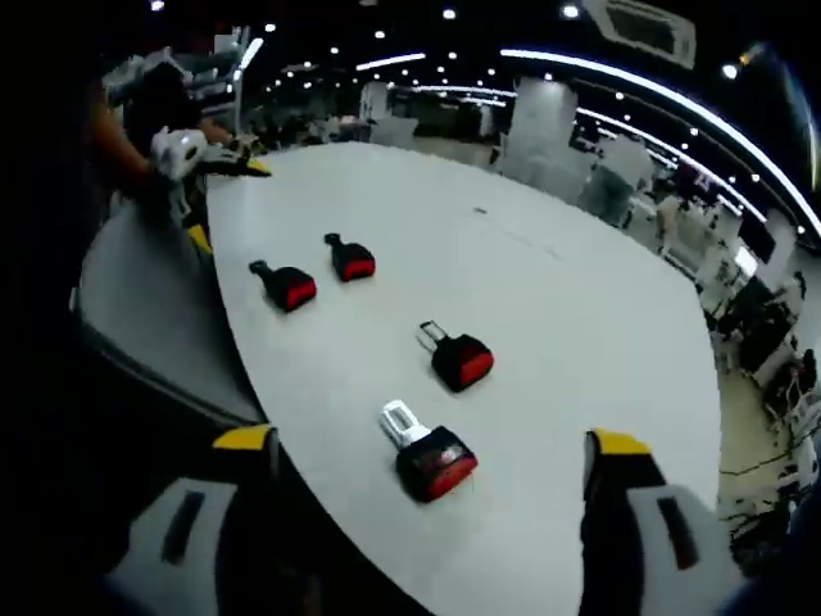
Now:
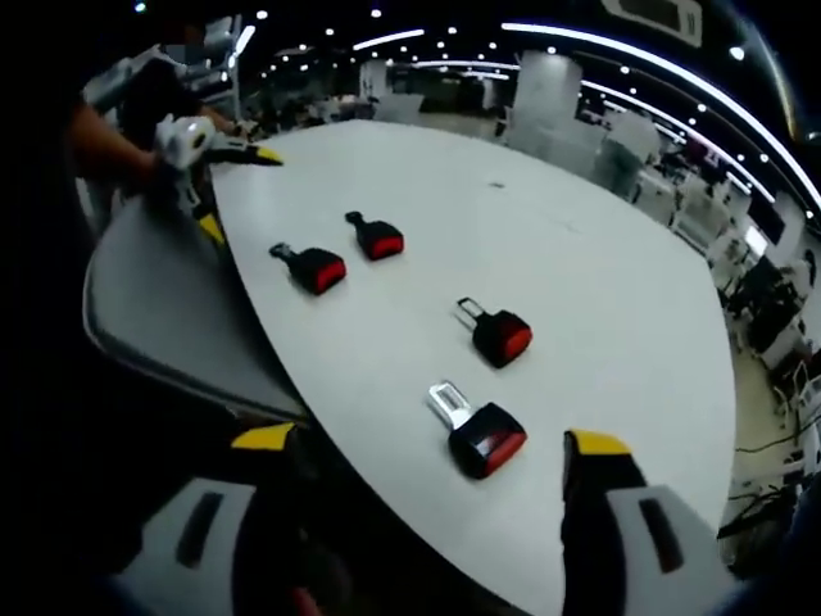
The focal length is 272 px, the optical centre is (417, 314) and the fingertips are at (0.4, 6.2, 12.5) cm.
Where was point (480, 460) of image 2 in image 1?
[426, 483]
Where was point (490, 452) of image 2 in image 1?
[437, 475]
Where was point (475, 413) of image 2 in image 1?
[424, 436]
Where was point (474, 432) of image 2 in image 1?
[422, 454]
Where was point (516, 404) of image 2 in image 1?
[469, 429]
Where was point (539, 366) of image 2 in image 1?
[500, 390]
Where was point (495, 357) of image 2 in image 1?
[454, 381]
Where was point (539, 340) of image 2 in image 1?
[501, 366]
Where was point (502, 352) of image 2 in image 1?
[461, 376]
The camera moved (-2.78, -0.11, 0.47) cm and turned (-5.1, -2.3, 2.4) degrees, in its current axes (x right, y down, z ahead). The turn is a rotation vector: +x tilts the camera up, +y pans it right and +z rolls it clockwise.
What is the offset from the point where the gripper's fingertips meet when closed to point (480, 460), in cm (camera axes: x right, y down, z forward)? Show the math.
Match in image 1: (426, 483)
Lens distortion: too large to triangulate
Estimated depth ≈ 17.0 cm
Right of the camera ≈ 4.5 cm
Down from the camera ≈ 10.3 cm
From the fingertips = (right, down, depth) - fingertips = (4.5, 10.3, 17.0) - (0.4, 6.2, 12.5) = (4.1, 4.1, 4.5) cm
Between the fingers? no
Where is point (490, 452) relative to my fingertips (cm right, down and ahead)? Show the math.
Match in image 1: (437, 475)
Lens distortion: too large to triangulate
Estimated depth ≈ 17.2 cm
Right of the camera ≈ 5.2 cm
Down from the camera ≈ 9.9 cm
From the fingertips = (right, down, depth) - fingertips = (5.2, 9.9, 17.2) - (0.4, 6.2, 12.5) = (4.8, 3.7, 4.7) cm
Between the fingers? no
